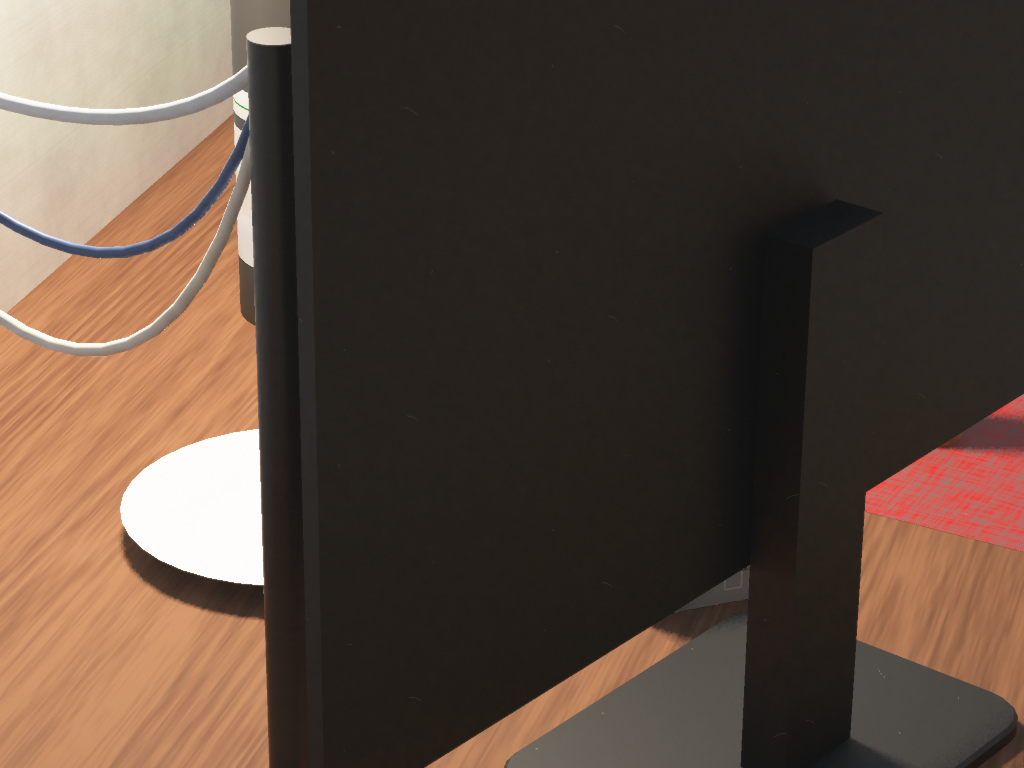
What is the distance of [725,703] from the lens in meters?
1.472

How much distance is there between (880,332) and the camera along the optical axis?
141.2cm

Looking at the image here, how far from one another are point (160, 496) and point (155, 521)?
30mm

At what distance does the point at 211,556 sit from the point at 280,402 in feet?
1.168

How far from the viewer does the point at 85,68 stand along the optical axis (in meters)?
1.988

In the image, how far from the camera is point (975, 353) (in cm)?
149.3

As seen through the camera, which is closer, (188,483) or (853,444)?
(853,444)

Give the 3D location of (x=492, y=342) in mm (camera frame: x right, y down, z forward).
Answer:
(-8, -16, 1175)

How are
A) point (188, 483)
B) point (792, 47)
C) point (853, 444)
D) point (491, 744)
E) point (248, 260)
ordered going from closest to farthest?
1. point (792, 47)
2. point (853, 444)
3. point (491, 744)
4. point (188, 483)
5. point (248, 260)

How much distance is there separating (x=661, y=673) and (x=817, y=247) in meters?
0.292

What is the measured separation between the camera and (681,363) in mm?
1286

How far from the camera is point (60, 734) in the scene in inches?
57.51

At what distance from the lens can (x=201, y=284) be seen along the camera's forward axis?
1283 mm

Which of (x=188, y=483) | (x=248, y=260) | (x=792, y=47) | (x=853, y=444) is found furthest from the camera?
(x=248, y=260)

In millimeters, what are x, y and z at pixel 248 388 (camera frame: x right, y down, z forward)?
(-159, 3, 1819)

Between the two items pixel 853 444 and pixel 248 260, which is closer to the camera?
pixel 853 444

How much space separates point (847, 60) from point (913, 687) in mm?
339

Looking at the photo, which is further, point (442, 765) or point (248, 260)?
point (248, 260)

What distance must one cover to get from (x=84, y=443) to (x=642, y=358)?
0.576 metres

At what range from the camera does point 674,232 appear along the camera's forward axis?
1253mm

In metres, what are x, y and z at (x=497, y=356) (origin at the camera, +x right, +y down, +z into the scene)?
(-0.006, -0.011, 1.180)

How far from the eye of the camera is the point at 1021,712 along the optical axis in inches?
58.50

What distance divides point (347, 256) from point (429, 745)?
9.12 inches
